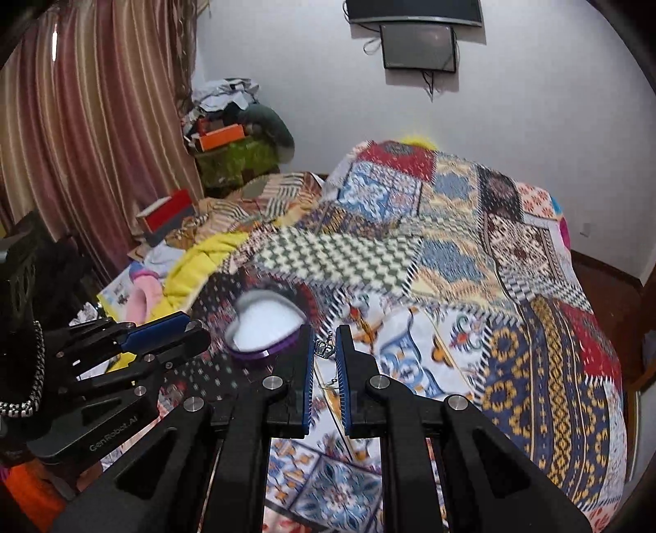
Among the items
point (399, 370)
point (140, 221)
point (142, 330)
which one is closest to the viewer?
point (142, 330)

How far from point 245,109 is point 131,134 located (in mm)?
824

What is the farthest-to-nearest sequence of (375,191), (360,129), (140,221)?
(360,129), (140,221), (375,191)

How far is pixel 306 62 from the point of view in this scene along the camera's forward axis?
120.0 cm

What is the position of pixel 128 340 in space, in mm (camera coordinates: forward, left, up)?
(130, 129, -47)

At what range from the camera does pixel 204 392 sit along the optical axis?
243 mm

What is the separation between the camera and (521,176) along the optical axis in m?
1.048

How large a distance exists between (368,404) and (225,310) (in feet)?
1.065

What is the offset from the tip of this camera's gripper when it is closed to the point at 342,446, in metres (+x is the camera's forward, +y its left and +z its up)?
(0.067, -0.020, -0.128)

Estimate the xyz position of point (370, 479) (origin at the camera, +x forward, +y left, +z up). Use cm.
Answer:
(16.6, -4.6, -18.6)

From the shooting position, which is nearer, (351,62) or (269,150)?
(351,62)

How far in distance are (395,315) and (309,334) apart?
0.204 metres

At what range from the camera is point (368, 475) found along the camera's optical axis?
17.0 centimetres

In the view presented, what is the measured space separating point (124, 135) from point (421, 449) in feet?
6.488

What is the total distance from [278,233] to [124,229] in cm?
150.8

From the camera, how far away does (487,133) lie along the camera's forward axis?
1019 mm

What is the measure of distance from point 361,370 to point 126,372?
4.81 inches

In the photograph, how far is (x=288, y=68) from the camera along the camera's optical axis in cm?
126.4

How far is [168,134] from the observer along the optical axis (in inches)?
53.80

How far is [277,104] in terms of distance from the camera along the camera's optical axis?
1.489m

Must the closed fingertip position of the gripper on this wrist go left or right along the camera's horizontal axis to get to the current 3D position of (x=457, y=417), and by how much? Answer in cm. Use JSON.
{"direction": "right", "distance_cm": 3.9}

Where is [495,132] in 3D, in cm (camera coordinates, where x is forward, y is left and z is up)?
(98.8, -96.7, 76.3)

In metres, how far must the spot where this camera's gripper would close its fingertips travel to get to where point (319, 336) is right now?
0.178

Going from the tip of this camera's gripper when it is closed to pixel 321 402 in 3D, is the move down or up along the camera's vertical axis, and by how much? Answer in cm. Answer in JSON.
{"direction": "down", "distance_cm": 9.8}

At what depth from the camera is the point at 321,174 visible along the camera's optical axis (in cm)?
105.0

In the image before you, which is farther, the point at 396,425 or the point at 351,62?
the point at 351,62

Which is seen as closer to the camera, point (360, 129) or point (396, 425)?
point (396, 425)
